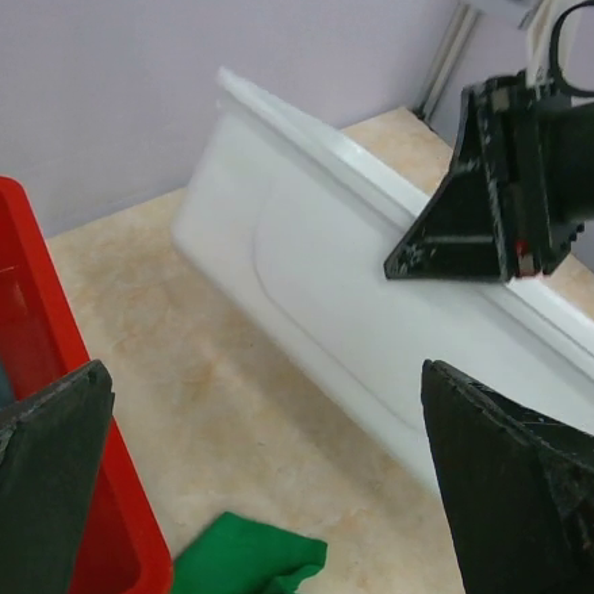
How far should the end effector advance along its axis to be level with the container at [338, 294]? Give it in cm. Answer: Roughly 15.7 cm.
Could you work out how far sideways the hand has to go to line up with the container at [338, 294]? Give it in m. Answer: That's 0.048 m to the right.
